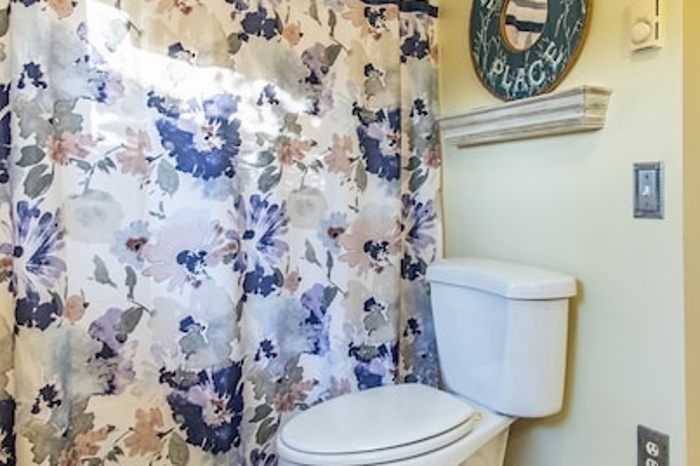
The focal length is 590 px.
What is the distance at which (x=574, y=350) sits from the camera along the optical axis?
1.49 meters

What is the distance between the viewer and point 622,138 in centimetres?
133

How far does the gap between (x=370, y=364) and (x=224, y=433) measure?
47 cm

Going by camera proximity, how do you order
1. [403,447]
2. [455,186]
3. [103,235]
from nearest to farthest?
[403,447]
[103,235]
[455,186]

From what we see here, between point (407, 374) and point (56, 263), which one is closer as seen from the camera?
point (56, 263)

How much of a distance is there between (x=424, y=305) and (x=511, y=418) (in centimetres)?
55

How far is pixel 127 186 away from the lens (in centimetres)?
162

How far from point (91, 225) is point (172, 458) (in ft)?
2.18

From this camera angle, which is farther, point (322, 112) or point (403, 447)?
point (322, 112)

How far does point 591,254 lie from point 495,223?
0.38 meters

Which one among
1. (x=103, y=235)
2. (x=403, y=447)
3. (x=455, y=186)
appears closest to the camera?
(x=403, y=447)

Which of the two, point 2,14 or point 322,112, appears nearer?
point 2,14

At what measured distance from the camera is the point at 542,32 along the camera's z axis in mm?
1531

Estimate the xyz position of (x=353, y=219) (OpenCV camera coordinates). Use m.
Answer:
(0.02, -0.04, 1.85)

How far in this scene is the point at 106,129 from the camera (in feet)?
5.25

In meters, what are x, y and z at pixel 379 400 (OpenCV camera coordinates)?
(0.08, 0.45, 1.59)

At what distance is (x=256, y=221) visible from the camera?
1.74m

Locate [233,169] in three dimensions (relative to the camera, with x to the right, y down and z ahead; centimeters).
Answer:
(-32, -18, 171)

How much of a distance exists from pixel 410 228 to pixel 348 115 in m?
0.42

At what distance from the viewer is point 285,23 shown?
1.76 metres

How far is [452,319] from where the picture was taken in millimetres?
1665

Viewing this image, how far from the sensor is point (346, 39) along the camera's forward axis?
72.1 inches

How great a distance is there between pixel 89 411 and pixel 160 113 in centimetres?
79
